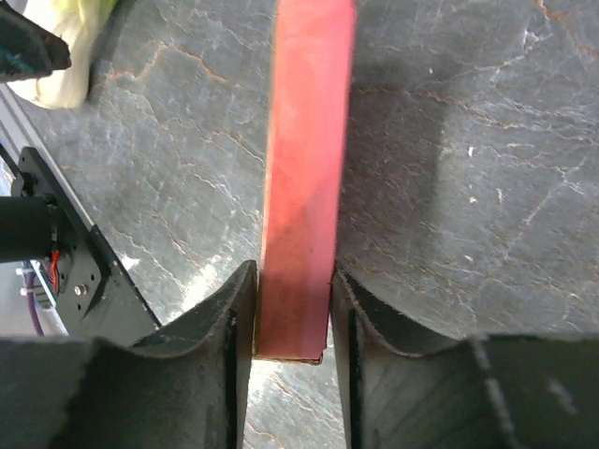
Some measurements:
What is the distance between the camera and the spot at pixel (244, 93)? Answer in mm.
231 millimeters.
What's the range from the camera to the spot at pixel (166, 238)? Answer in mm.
Depth: 281 millimeters.
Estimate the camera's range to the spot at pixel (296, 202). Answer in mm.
Roughly 125 millimeters from the viewpoint.
